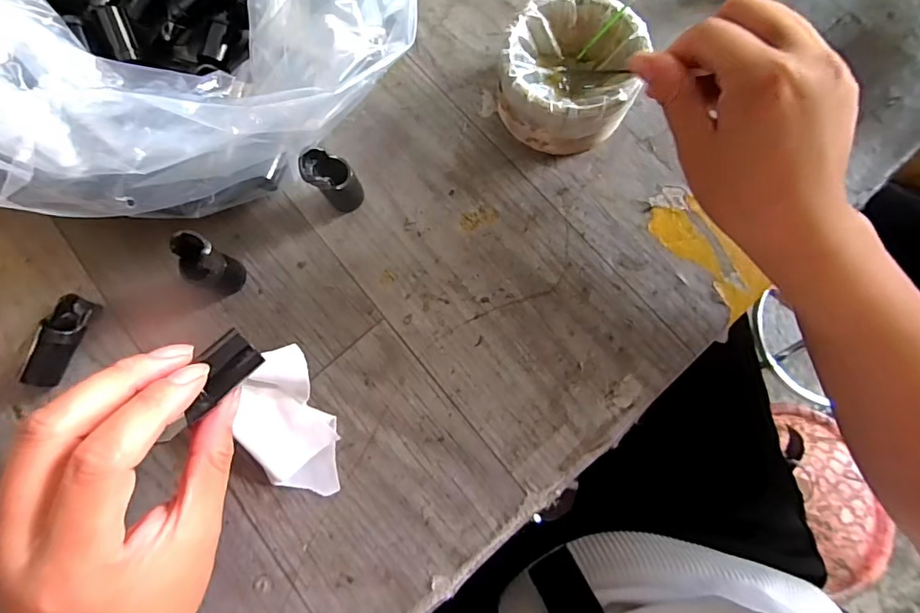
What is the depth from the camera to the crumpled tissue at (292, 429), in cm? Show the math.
Opposite edges: (263, 352), (334, 494)
True size across the line of sight: about 8.7 cm
Size in pixels = sqrt((334 - 263)^2 + (494 - 352)^2) = 159 px
Focal length: about 480 px
Depth = focal length * true size / size in pixels = 480 * 8.7 / 159 = 26.3 cm
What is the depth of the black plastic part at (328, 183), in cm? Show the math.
Opposite edges: (303, 152), (361, 204)
True size across the line of sight: about 4.6 cm
Size in pixels = sqrt((361 - 303)^2 + (204 - 152)^2) = 78 px
Depth = focal length * true size / size in pixels = 480 * 4.6 / 78 = 28.3 cm
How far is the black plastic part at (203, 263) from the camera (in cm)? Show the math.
Opposite edges: (169, 240), (240, 289)
True size across the line of sight: about 4.9 cm
Size in pixels = sqrt((240 - 169)^2 + (289 - 240)^2) = 86 px
Depth = focal length * true size / size in pixels = 480 * 4.9 / 86 = 27.3 cm
